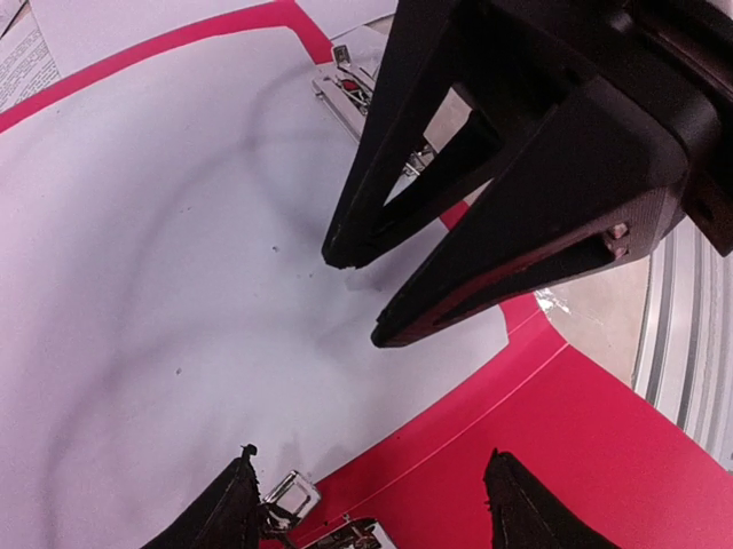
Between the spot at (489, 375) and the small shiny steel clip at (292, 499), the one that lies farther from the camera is the spot at (489, 375).
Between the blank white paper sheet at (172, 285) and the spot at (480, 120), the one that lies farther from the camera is the blank white paper sheet at (172, 285).
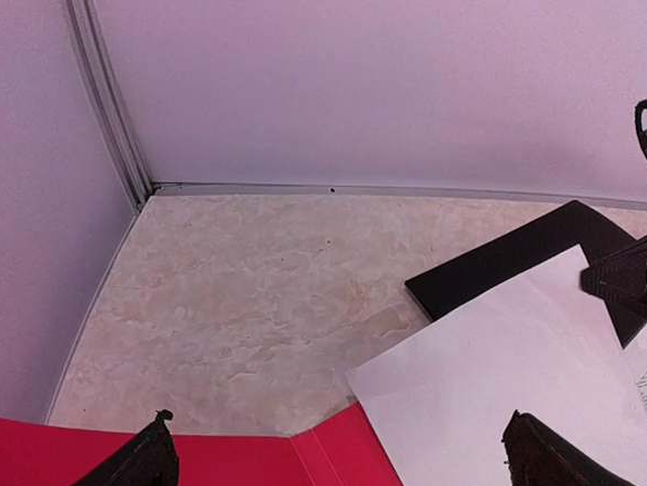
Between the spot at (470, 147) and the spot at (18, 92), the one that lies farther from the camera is the spot at (470, 147).
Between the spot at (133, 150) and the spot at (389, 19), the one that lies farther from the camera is the spot at (133, 150).
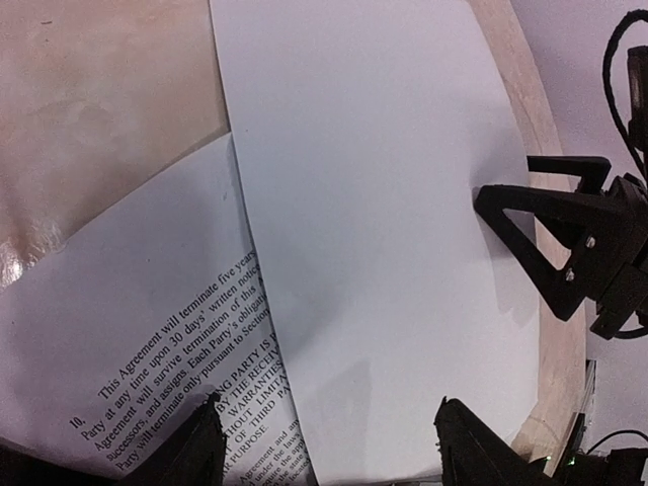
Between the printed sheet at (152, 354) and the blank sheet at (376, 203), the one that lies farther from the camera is the blank sheet.
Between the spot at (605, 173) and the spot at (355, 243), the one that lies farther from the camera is the spot at (605, 173).
